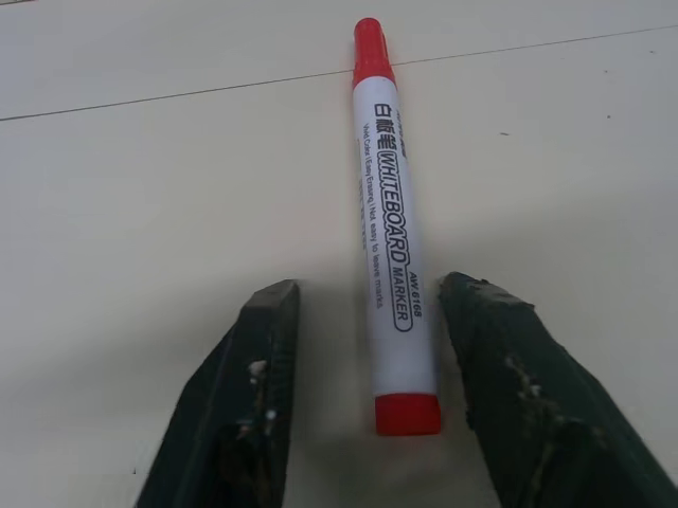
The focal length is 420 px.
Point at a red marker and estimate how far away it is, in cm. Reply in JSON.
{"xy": [400, 348], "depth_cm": 8.9}
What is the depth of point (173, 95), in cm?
14.8
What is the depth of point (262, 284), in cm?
10.8
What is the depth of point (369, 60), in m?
0.136
